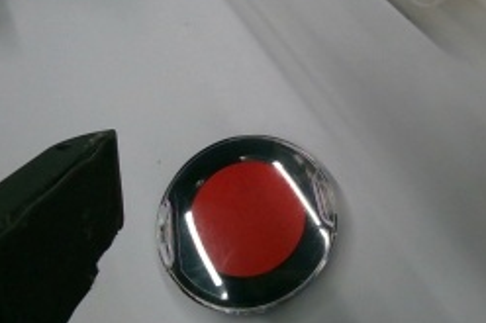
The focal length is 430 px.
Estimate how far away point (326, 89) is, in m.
0.18
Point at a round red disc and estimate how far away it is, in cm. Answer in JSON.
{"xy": [249, 216], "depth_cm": 14.4}
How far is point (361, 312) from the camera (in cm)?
13.3
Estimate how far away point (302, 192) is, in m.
0.15
